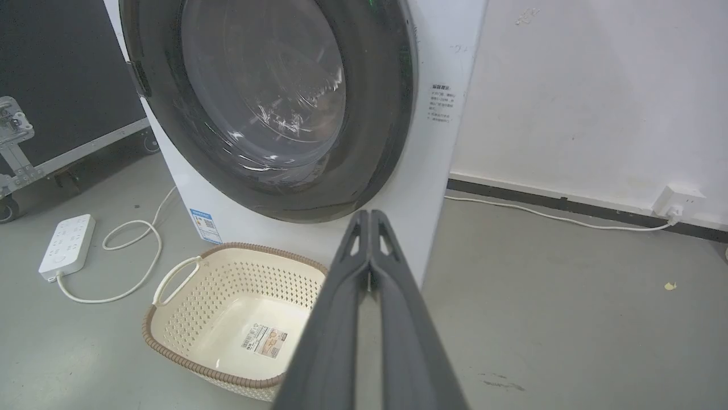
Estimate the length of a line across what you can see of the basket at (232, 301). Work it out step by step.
True size ≈ 25.2 cm
Edges: (202, 377), (256, 245)
Size in the image = sqrt((256 - 202)^2 + (377 - 245)^2) = 143 px
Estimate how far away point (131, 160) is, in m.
1.207
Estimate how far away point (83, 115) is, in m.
0.915
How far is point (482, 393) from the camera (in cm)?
50.6
